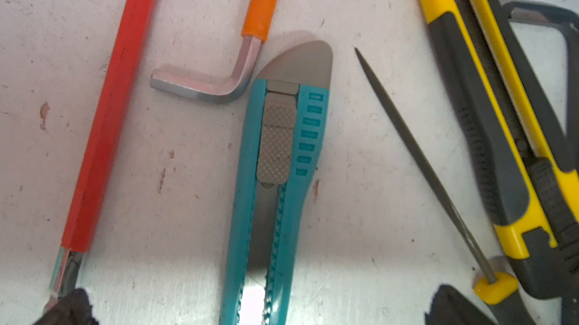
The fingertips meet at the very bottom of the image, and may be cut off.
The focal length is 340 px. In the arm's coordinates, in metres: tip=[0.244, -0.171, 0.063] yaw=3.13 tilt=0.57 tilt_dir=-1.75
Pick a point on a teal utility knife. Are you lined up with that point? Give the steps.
Teal utility knife: pixel (289, 93)
Spot straight below the gripper: (241, 260)
Offset right in the picture ≈ 0.020 m
Offset up in the picture ≈ 0.063 m
Picture right, in the arm's axes = (cos(yaw), sin(yaw)) = (cos(3.13), sin(3.13)) = (-1.000, 0.012)
Picture up, in the arm's axes = (-sin(yaw), cos(yaw)) = (-0.012, -1.000)
Move = offset right × picture right + offset up × picture up = 0.020 × (-1.000, 0.012) + 0.063 × (-0.012, -1.000) = (-0.021, -0.063) m
New position = tip + move = (0.244, -0.171) + (-0.021, -0.063) = (0.223, -0.234) m
Distance to move = √((-0.021)² + (-0.063)²) = 0.066 m
Lined up (within 0.02 m)? 0.066 ≥ 0.02, so no
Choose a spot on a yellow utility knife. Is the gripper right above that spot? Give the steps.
Yellow utility knife: pixel (533, 194)
Spot straight below the gripper: (241, 260)
Offset right in the picture ≈ 0.123 m
Offset up in the picture ≈ 0.023 m
Picture right, in the arm's axes = (cos(yaw), sin(yaw)) = (cos(3.13), sin(3.13)) = (-1.000, 0.012)
Picture up, in the arm's axes = (-sin(yaw), cos(yaw)) = (-0.012, -1.000)
Move = offset right × picture right + offset up × picture up = 0.123 × (-1.000, 0.012) + 0.023 × (-0.012, -1.000) = (-0.123, -0.022) m
New position = tip + move = (0.244, -0.171) + (-0.123, -0.022) = (0.121, -0.193) m
Distance to move = √((-0.123)² + (-0.022)²) = 0.125 m
Lined up (within 0.02 m)? 0.125 ≥ 0.02, so no
